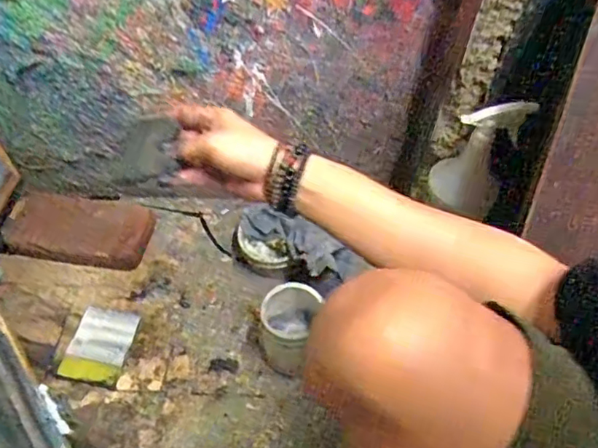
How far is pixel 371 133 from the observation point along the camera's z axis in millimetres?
985

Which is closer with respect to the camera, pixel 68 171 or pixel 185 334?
pixel 185 334

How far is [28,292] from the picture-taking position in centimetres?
102.3

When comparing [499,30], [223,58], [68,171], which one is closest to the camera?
[499,30]

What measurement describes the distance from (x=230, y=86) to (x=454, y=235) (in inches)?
22.69

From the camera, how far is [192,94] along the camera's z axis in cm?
93.4

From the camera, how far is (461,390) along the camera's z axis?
302 mm

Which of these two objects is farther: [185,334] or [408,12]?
[185,334]

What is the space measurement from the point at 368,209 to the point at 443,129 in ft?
1.398

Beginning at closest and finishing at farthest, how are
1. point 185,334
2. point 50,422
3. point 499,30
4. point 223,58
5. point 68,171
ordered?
point 499,30 → point 50,422 → point 223,58 → point 185,334 → point 68,171

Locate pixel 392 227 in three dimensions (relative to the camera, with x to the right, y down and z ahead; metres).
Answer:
(0.084, 0.003, 0.475)

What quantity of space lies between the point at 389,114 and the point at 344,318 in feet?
2.286

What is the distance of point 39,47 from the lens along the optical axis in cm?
87.5

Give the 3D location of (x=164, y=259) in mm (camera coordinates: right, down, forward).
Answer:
(-266, 70, 1067)

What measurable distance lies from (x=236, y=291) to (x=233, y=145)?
0.546 meters

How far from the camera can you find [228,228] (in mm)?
1086

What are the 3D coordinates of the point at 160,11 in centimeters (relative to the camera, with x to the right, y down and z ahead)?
(-20.9, -32.2, 81.6)

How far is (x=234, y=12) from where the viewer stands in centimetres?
81.0

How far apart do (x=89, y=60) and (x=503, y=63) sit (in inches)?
25.48

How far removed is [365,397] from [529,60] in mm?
590

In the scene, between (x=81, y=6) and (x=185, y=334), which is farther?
(x=185, y=334)

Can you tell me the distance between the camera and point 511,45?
703 mm

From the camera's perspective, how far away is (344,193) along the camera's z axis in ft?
1.585
